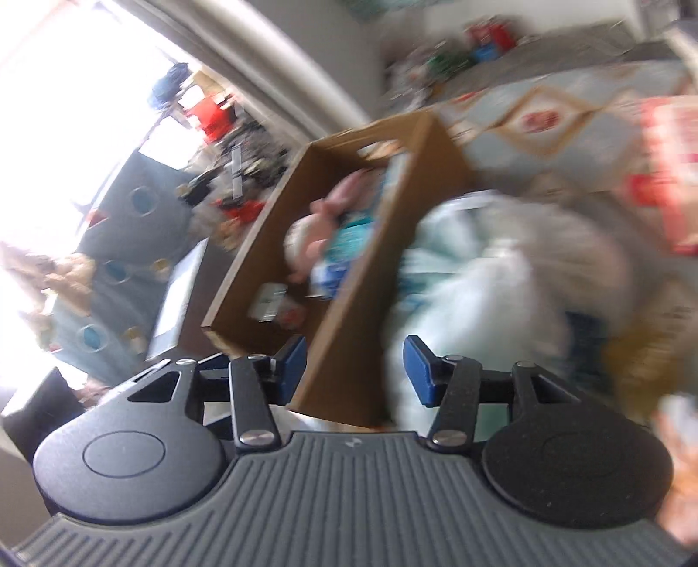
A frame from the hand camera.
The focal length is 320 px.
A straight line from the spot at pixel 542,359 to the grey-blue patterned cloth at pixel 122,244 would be 2.568 m long.
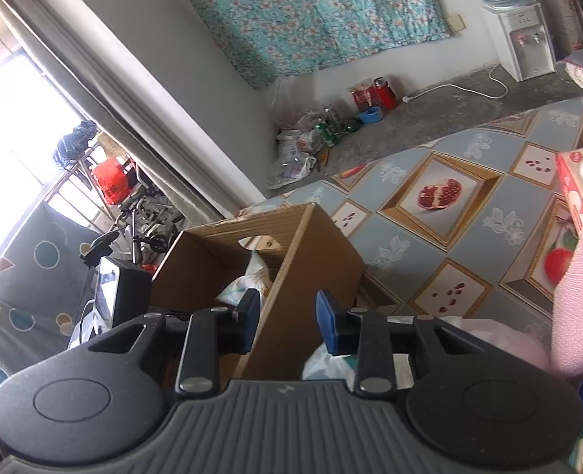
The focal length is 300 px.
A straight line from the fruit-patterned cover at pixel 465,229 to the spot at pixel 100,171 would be 2.318 m long.
